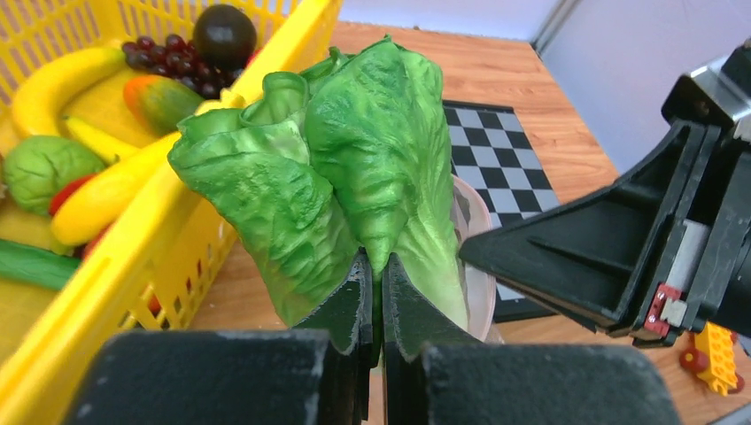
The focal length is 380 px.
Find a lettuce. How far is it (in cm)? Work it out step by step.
Pixel: (316, 166)
Edge pixels: (213, 204), (451, 180)
Size in pixels = sqrt((451 - 213)**2 + (204 - 180)**2) = 239 px
Actual size ~ 8.7 cm
Depth = focal length * actual size / size in pixels = 380 * 8.7 / 239 = 13.8 cm
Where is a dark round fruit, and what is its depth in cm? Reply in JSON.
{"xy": [225, 37], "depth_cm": 39.2}
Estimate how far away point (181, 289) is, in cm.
24.9
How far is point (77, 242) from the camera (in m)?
0.281
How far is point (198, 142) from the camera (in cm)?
12.5
